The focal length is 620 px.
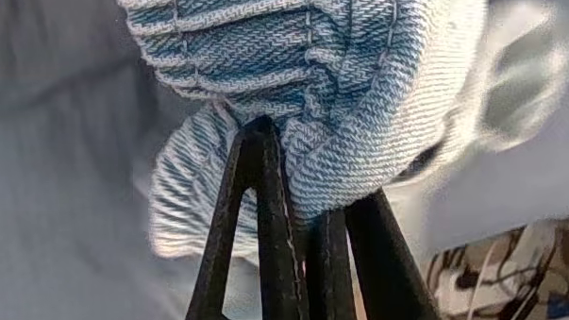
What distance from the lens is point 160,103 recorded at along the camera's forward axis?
37.1 centimetres

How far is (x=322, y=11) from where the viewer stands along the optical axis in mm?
121

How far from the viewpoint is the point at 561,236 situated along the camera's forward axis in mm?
1439

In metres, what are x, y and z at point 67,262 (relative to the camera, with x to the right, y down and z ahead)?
(-0.129, 0.061, 0.353)

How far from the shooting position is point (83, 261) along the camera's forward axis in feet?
1.176

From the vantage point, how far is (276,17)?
0.125 metres

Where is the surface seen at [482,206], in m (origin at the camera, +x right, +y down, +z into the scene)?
(0.163, 0.038, 0.523)

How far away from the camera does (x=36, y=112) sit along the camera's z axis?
0.333 metres

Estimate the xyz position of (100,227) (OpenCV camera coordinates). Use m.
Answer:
(-0.111, 0.041, 0.360)

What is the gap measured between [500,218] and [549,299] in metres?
1.018

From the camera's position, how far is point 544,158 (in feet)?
1.775

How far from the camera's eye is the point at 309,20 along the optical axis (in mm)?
122

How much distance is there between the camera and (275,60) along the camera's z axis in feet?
0.420
